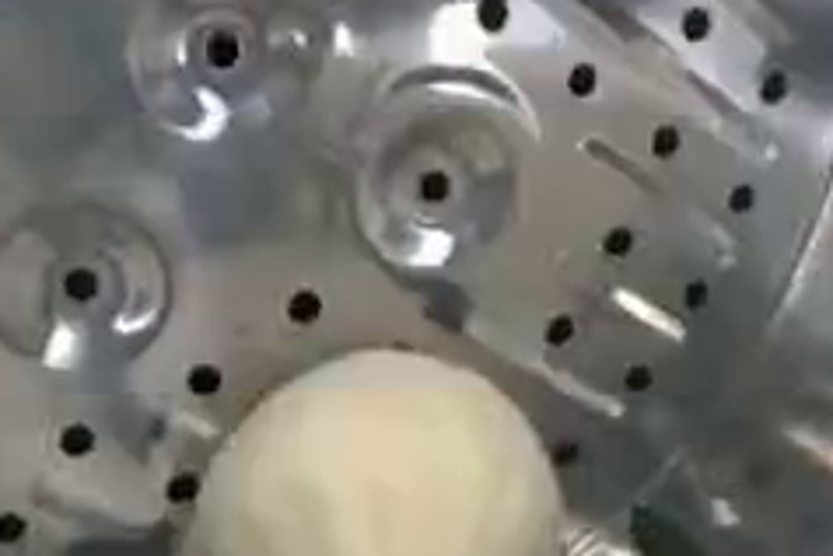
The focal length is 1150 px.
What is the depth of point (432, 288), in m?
0.235
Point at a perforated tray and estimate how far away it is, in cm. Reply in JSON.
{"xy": [106, 103], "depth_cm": 20.6}
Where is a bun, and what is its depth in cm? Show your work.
Pixel: (369, 529)
Edge pixels: (201, 501), (561, 501)
Size in pixels = 561 - 201 = 360 px
Actual size ≈ 7.0 cm
Distance = focal length × actual size / size in pixels = 1150 × 7.0 / 360 = 22.4 cm
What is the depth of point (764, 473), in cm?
24.2
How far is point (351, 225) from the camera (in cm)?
22.7
